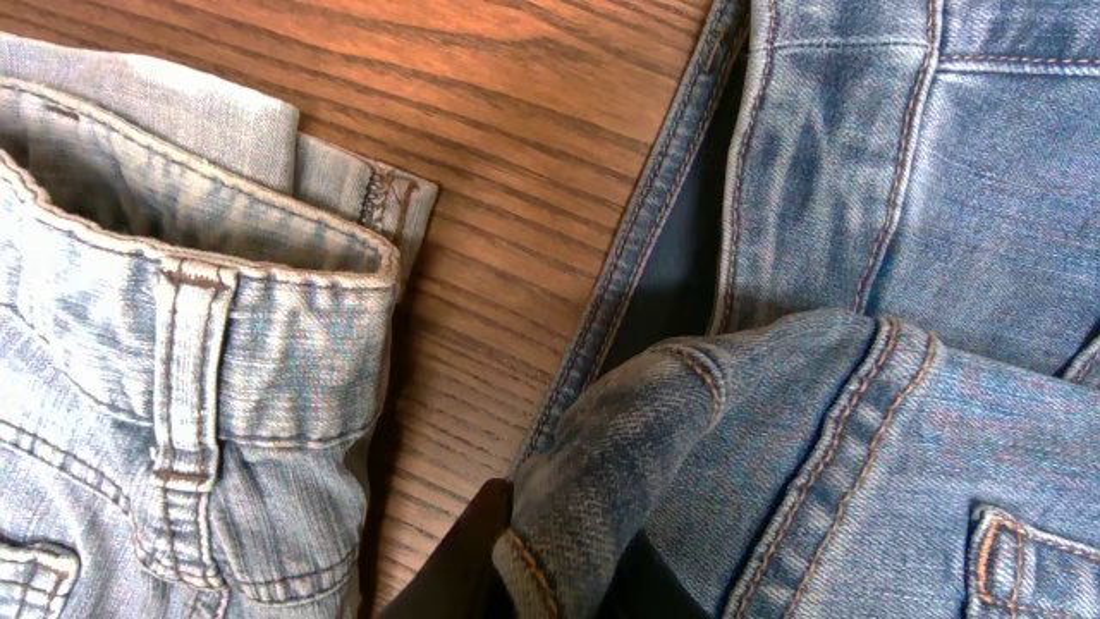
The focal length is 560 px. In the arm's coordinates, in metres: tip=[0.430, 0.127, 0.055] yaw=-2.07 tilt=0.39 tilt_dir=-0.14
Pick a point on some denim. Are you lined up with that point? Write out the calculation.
Denim: at (200, 291)
Where the gripper would land: (546, 508)
Offset right in the image ≈ -0.066 m
Offset up in the image ≈ 0.036 m
Image right, in the arm's axes = (cos(yaw), sin(yaw)) = (cos(-2.07), sin(-2.07)) = (-0.479, -0.878)
Image up, in the arm's axes = (-sin(yaw), cos(yaw)) = (0.878, -0.479)
Move = offset right × image right + offset up × image up = -0.066 × (-0.479, -0.878) + 0.036 × (0.878, -0.479) = (0.063, 0.041) m
Goal = tip + move = (0.430, 0.127) + (0.063, 0.041) = (0.493, 0.168) m
Distance to move = √(0.063² + 0.041²) = 0.075 m
Lined up (within 0.02 m)? 0.075 ≥ 0.02, so no
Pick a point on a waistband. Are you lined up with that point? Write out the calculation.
Waistband: at (293, 298)
Where the gripper would land: (546, 508)
Offset right in the image ≈ -0.053 m
Offset up in the image ≈ 0.034 m
Image right, in the arm's axes = (cos(yaw), sin(yaw)) = (cos(-2.07), sin(-2.07)) = (-0.479, -0.878)
Image up, in the arm's axes = (-sin(yaw), cos(yaw)) = (0.878, -0.479)
Move = offset right × image right + offset up × image up = -0.053 × (-0.479, -0.878) + 0.034 × (0.878, -0.479) = (0.055, 0.030) m
Goal = tip + move = (0.430, 0.127) + (0.055, 0.030) = (0.485, 0.157) m
Distance to move = √(0.055² + 0.030²) = 0.063 m
Lined up (within 0.02 m)? 0.063 ≥ 0.02, so no
